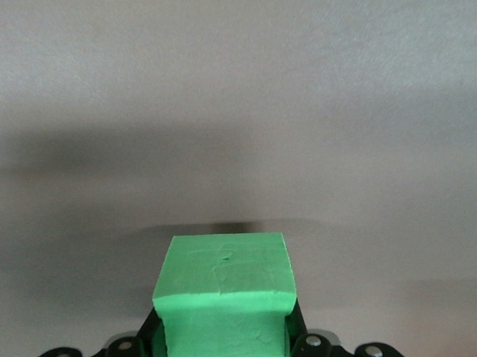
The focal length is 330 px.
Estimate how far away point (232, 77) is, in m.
0.195
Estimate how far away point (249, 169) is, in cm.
20.8
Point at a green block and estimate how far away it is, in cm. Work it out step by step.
Location: (225, 294)
Endpoints: (158, 313), (289, 313)
Size in the image = 289 − 158 = 131 px
Physical size ≈ 5.4 cm
Distance from the camera = focal length × physical size / size in the image = 330 × 5.4 / 131 = 13.6 cm
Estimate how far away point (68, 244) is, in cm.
22.5
